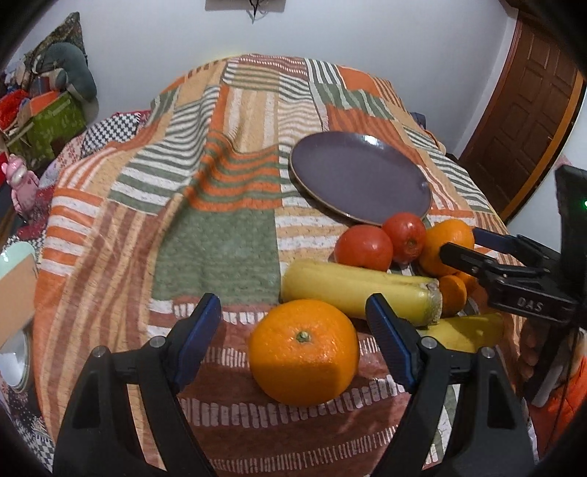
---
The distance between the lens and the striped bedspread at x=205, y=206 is 8.6 inches.
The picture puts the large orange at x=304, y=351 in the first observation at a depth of 4.0 inches.
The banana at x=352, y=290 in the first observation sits 5.3 inches from the camera.
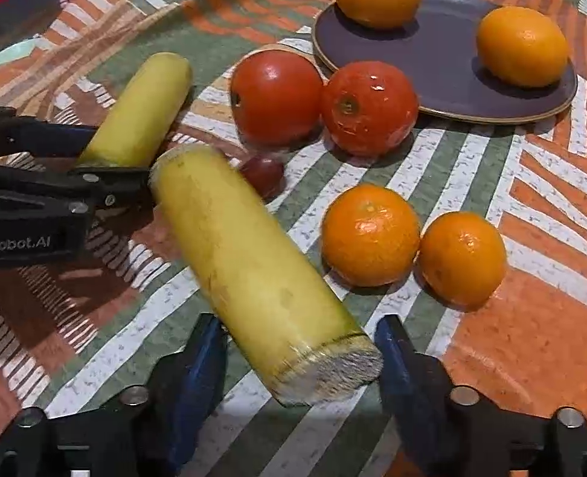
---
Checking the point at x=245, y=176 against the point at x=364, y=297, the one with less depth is the point at x=364, y=297.
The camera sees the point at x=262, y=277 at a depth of 4.2 inches.
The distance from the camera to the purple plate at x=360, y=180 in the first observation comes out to 10.7 inches.
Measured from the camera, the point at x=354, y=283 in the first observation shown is 5.4 inches away.
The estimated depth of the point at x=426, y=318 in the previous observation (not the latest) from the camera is 4.6 inches.
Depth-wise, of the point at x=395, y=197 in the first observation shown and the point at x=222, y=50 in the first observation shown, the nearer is the point at x=395, y=197 in the first observation shown.
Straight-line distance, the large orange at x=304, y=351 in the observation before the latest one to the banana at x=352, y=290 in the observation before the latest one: 2.0 inches.
